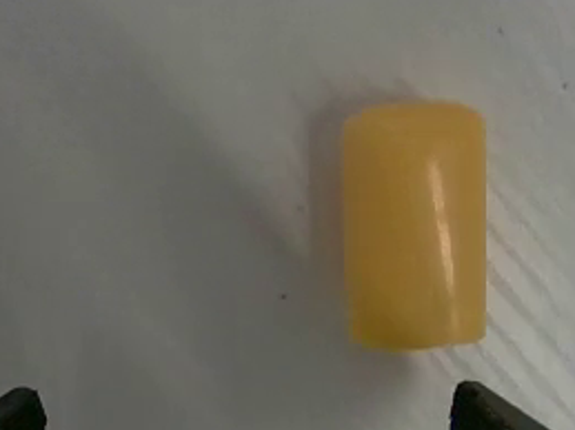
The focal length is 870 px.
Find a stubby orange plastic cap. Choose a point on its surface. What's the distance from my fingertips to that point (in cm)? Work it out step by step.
Where the fingertips would meet: pixel (240, 402), depth ≈ 14.9 cm
Stubby orange plastic cap: pixel (411, 156), depth ≈ 13.6 cm
Ahead = object depth - fingertip depth = 13.6 - 14.9 = -1.3 cm
Right of the fingertips ≈ 2.7 cm
Down from the fingertips ≈ -4.0 cm
Distance = √(ahead² + right² + down²) = √((-1.3)² + 2.7² + (-4.0)²) = 5.0 cm
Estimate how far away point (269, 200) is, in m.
0.15
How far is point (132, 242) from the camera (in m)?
0.15
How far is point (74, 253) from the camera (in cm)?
14.9
